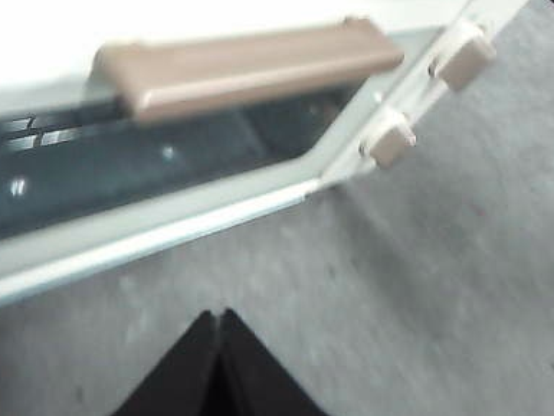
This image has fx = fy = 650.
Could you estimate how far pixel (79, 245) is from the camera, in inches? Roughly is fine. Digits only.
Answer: 13
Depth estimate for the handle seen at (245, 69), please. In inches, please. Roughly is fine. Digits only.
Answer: 9
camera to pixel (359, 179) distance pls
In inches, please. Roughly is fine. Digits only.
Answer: 21
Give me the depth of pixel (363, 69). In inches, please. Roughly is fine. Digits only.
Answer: 11
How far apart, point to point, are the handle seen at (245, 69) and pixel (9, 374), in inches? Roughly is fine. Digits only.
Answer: 8
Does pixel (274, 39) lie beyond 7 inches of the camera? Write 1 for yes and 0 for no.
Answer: 1
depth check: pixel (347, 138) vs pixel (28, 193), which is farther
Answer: pixel (347, 138)
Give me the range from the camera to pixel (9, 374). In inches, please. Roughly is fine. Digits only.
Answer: 13
